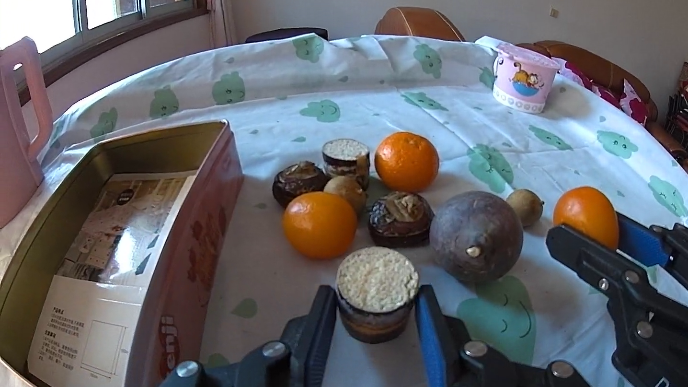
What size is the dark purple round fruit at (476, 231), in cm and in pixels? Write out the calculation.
Actual size ≈ 4.5 cm
Opposite edges: (472, 282), (480, 191)
Size in pixels = √((480 - 472)² + (282 - 191)²) = 91 px
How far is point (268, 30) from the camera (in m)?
1.92
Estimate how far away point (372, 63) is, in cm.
35.7
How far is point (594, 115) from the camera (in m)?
0.33
